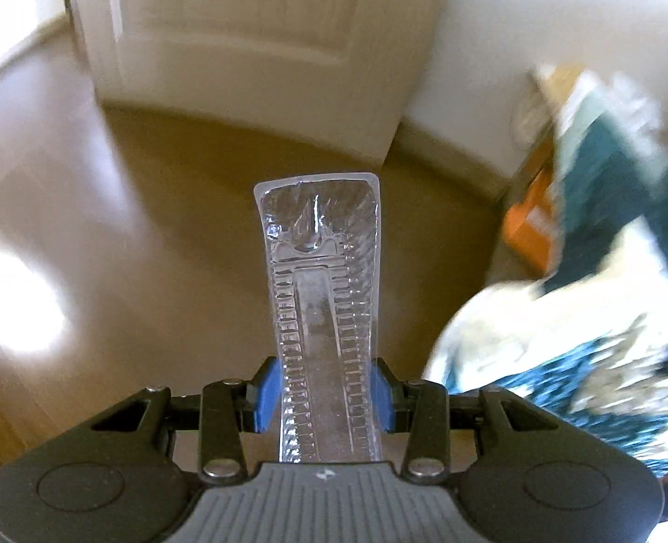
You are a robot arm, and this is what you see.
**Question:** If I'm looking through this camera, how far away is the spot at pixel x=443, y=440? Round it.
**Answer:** 7 centimeters

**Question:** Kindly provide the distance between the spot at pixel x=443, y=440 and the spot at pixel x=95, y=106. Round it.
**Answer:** 108 centimeters

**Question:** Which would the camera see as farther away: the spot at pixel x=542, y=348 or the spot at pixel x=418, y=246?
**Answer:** the spot at pixel x=418, y=246

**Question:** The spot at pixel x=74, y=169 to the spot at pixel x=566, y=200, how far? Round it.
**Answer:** 89 centimeters

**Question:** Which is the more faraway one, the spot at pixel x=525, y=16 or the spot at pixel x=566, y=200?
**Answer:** the spot at pixel x=525, y=16

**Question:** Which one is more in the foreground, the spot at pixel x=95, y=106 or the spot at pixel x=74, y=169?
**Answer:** the spot at pixel x=74, y=169

